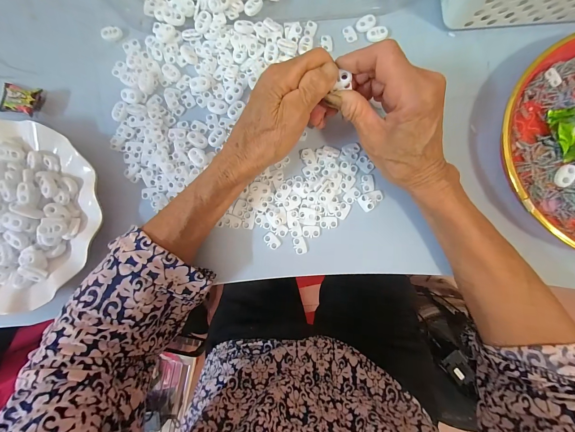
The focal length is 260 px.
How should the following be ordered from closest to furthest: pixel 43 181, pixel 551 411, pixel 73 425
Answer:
pixel 73 425
pixel 551 411
pixel 43 181

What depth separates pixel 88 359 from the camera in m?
0.199

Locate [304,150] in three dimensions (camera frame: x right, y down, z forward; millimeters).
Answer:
(18, -69, 270)

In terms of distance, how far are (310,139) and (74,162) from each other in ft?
0.801

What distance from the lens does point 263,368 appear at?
33.8 cm

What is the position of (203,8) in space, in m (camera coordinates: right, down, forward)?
(-0.090, -0.222, 0.273)

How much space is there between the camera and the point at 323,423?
0.258m

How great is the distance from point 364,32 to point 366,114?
0.140 meters

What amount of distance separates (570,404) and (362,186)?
0.237 meters

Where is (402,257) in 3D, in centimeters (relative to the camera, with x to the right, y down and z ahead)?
(12.0, 4.3, 26.6)

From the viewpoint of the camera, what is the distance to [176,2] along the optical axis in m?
0.273

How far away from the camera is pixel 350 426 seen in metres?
0.265

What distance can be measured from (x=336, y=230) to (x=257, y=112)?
0.140 metres

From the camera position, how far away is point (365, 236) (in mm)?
268

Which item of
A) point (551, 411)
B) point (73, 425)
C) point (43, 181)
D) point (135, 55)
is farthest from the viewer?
point (135, 55)

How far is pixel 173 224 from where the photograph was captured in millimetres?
217

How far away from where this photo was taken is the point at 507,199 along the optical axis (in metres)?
0.262

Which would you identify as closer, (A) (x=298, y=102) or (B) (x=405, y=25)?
(A) (x=298, y=102)

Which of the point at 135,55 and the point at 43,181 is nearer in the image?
the point at 43,181

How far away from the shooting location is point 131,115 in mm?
277

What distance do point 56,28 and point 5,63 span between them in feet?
0.213

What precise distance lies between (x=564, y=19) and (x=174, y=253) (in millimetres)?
449

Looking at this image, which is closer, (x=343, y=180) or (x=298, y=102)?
(x=298, y=102)
